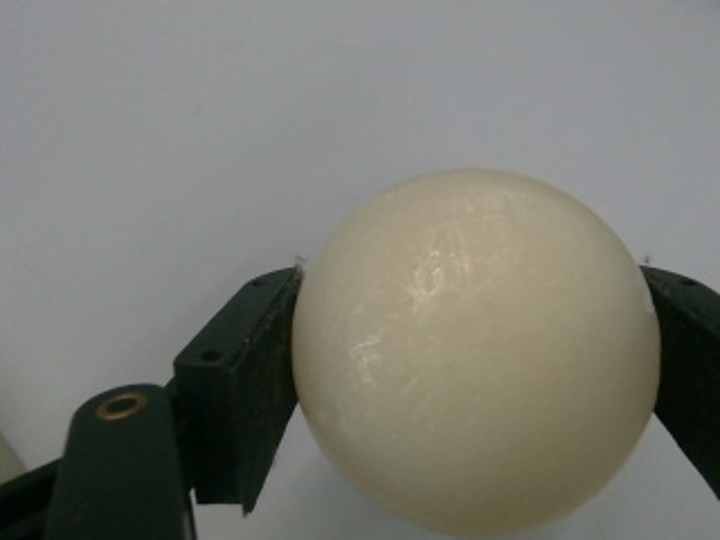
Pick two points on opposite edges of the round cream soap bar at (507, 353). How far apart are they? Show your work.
Real span ≈ 6.1 cm
Endpoints: (293, 353), (658, 353)
Span in pixels = 658 - 293 = 365 px
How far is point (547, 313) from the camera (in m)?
0.07
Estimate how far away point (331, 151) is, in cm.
20.2
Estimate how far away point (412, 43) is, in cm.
22.5
